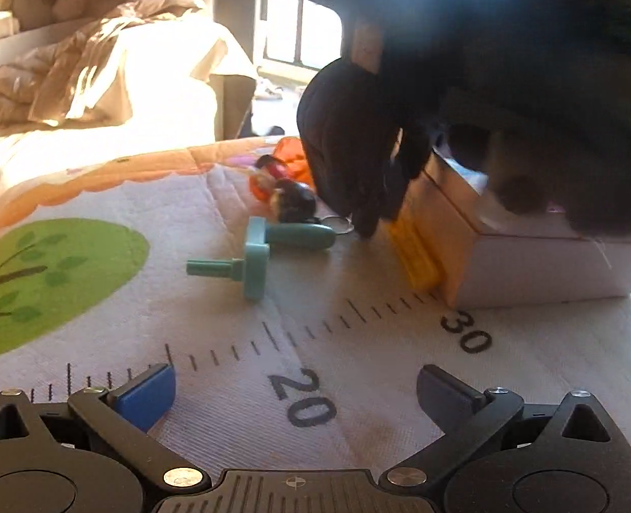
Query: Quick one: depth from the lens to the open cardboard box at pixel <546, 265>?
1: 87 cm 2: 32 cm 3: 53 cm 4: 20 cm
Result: 4
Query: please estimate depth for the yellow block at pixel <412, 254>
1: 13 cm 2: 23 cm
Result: 2
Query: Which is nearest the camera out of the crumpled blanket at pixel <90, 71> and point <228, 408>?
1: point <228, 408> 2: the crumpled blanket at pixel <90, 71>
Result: 1
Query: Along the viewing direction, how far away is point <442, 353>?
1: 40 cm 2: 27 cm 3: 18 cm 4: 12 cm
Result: 3
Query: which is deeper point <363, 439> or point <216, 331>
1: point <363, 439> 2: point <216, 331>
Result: 2
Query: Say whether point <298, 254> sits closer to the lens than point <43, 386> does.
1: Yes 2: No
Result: 2
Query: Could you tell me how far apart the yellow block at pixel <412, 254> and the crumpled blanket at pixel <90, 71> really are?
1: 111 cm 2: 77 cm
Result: 2
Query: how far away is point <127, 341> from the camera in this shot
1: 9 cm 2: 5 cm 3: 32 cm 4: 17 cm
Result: 4
